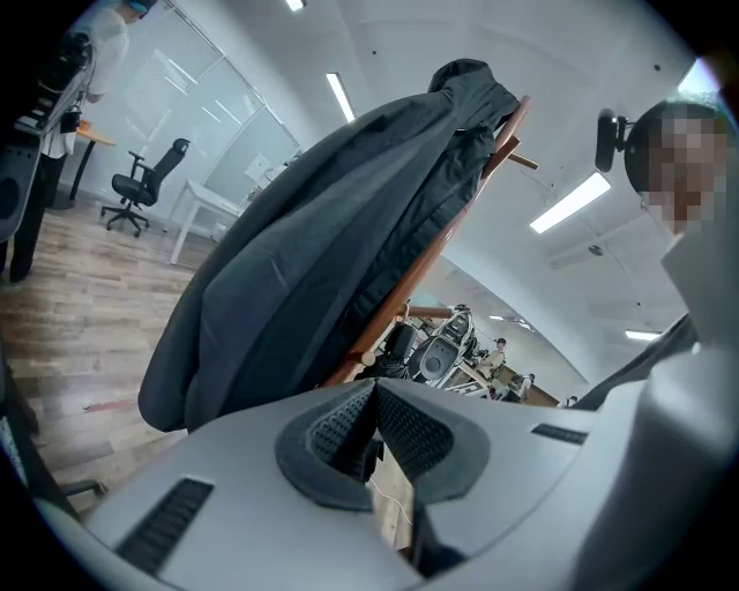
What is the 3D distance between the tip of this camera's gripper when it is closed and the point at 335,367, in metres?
0.204

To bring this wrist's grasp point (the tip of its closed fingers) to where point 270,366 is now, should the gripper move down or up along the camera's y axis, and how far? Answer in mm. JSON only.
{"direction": "down", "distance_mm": 30}

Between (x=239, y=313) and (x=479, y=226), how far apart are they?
3694mm

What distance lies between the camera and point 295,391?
0.730 ft

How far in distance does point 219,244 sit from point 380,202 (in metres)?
0.166

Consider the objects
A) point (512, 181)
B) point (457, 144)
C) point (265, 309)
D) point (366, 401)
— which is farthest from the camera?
point (512, 181)

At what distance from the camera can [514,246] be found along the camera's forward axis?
2.670 m

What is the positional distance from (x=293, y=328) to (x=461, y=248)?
142.34 inches

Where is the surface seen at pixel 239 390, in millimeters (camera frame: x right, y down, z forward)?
(-155, 114, 160)

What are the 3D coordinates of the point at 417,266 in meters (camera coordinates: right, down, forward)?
(0.072, -0.045, 0.269)

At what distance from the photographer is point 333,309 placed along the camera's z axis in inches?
8.05

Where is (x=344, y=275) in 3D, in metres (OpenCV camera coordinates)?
(-0.031, -0.021, 0.194)

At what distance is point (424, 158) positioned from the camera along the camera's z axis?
0.194 metres

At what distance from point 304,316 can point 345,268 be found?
70 millimetres

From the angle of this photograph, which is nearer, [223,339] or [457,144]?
[223,339]

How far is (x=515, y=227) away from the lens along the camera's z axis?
252.8 cm

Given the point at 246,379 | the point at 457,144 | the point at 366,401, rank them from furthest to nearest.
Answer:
the point at 457,144, the point at 246,379, the point at 366,401

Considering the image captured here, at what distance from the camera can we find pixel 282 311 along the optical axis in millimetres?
164

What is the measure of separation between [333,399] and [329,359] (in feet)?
0.631

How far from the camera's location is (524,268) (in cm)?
268.3

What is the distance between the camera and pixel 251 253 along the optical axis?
0.348 feet

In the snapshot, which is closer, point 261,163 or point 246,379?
point 246,379

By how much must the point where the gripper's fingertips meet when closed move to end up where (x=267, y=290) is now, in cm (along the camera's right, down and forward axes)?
(-8.3, -5.6, 0.4)

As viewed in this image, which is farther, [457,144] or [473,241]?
[473,241]

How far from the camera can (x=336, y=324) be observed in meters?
0.244

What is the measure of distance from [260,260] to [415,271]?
21.9cm

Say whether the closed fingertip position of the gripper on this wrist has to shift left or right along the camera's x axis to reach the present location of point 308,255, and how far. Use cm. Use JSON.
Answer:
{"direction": "left", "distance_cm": 5.6}
